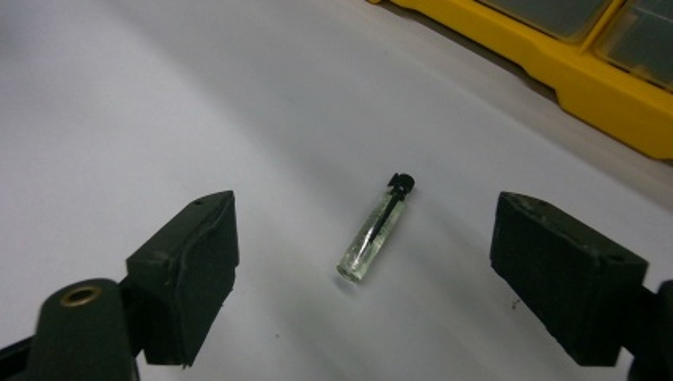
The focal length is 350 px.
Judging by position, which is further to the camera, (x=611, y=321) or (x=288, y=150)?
(x=288, y=150)

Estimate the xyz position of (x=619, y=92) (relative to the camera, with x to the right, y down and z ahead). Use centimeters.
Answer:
(13.7, -4.7, 16.5)

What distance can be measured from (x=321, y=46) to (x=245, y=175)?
10.6cm

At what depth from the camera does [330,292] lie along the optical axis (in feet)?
0.423

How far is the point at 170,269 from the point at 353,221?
9.3cm

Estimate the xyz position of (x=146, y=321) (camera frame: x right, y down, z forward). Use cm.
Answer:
(-3.4, 2.4, 6.2)

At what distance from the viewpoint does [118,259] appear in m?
0.132

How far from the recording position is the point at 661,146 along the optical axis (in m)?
0.166

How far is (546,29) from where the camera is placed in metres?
0.183

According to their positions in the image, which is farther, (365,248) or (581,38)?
(581,38)

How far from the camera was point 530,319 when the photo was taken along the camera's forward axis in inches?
4.97

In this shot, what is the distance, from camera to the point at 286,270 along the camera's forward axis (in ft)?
0.437

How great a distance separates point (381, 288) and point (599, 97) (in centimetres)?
14.9

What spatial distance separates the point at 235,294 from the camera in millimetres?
127

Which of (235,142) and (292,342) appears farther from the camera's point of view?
(235,142)

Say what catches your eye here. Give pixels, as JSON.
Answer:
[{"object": "small clear glass vial", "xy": [375, 234]}]

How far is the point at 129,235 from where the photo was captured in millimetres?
138

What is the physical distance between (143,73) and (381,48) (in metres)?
0.142
